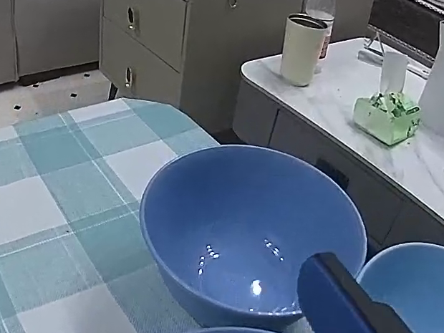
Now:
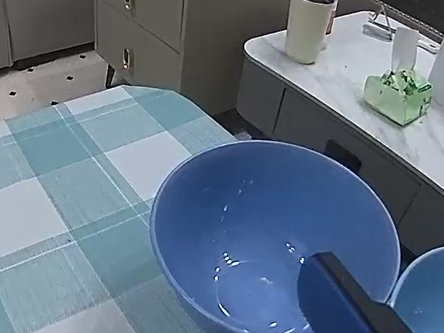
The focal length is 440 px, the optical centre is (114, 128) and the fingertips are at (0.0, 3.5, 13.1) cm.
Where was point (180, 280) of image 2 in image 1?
[169, 264]
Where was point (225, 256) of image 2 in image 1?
[208, 247]
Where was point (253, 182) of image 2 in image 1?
[237, 182]
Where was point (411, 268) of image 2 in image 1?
[377, 260]
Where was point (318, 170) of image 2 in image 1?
[296, 173]
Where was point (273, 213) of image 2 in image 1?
[257, 213]
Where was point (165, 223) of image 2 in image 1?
[155, 215]
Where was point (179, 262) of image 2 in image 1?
[168, 250]
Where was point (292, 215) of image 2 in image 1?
[273, 215]
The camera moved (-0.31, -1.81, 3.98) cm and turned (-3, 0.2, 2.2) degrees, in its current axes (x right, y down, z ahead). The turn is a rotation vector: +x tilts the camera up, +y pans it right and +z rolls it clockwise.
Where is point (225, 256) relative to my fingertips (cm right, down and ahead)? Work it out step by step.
Same point in image 1: (208, 247)
Lens distortion: significant, but it mostly cancels in the depth
Corrected for the turn = (208, 247) rotated by (3, -0.2, -2.2) degrees = (209, 219)
Parallax in y = 219 - 256 = -37 px
Pixels from centre = 219 - 128 = 91 px
Depth = (focal length * move down - pixels from centre * move ahead) / parallax = (440 * (-1.81) - 91 * 3.98) / (-37) = (-796.4 - 362.18) / (-37) = -1158.58 / (-37) = 31.3 cm
Right of the camera ≈ 8.3 cm
Down from the camera ≈ 9.6 cm
From the fingertips = (right, down, depth) - fingertips = (8.3, 9.6, 31.3) - (0.0, 3.5, 13.1) = (8.3, 6.1, 18.2) cm
Between the fingers? no
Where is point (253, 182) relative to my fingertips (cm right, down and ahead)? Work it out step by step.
Same point in image 1: (237, 182)
Lens distortion: small
Corrected for the turn = (237, 182) rotated by (3, -0.2, -2.2) degrees = (236, 154)
Parallax in y = 154 - 182 = -28 px
Pixels from centre = 154 - 128 = 26 px
Depth = (focal length * move down - pixels from centre * move ahead) / parallax = (440 * (-1.81) - 26 * 3.98) / (-28) = (-796.4 - 103.48) / (-28) = -899.88 / (-28) = 32.1 cm
Right of the camera ≈ 10.5 cm
Down from the camera ≈ 4.1 cm
From the fingertips = (right, down, depth) - fingertips = (10.5, 4.1, 32.1) - (0.0, 3.5, 13.1) = (10.5, 0.6, 19.0) cm
Between the fingers? no
